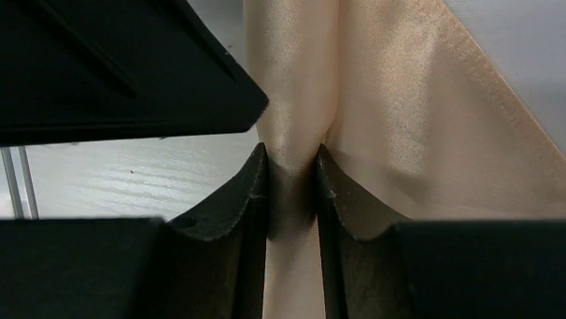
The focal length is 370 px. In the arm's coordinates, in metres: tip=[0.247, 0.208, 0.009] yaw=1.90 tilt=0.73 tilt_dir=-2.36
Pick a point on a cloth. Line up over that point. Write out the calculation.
Cloth: at (364, 63)
Where the gripper would land: (292, 157)
Error right in the picture: about 0.027 m
Error up in the picture: about 0.038 m
Picture right, in the arm's axes = (cos(yaw), sin(yaw)) = (cos(1.90), sin(1.90)) = (-0.323, 0.946)
Picture up, in the arm's axes = (-sin(yaw), cos(yaw)) = (-0.946, -0.323)
Move = error right * picture right + error up * picture up = 0.027 * (-0.323, 0.946) + 0.038 * (-0.946, -0.323) = (-0.045, 0.013) m
Target = tip + move = (0.247, 0.208) + (-0.045, 0.013) = (0.202, 0.221) m
Length of the move = sqrt((-0.045)^2 + 0.013^2) = 0.047 m
Lined up already (within 0.02 m)? 0.047 >= 0.02, so no
